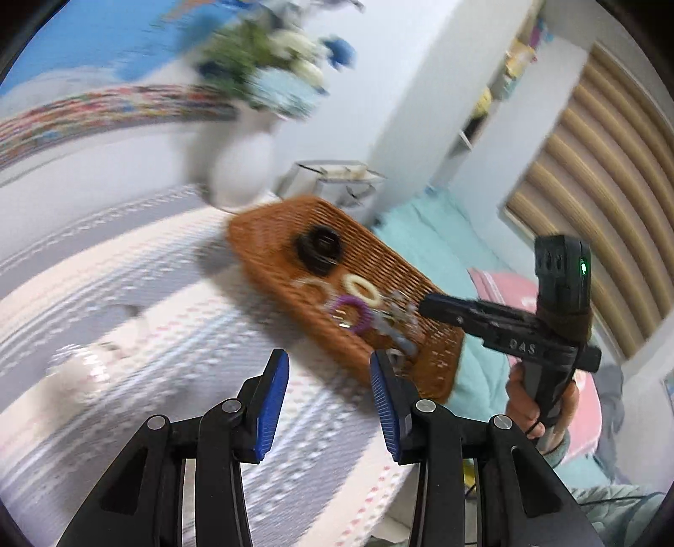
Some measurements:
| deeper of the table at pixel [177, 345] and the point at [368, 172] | point at [368, 172] |
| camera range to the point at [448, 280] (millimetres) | 576 |
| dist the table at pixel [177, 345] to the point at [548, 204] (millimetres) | 1555 |
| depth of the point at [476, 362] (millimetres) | 470 |
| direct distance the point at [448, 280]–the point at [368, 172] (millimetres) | 402 |
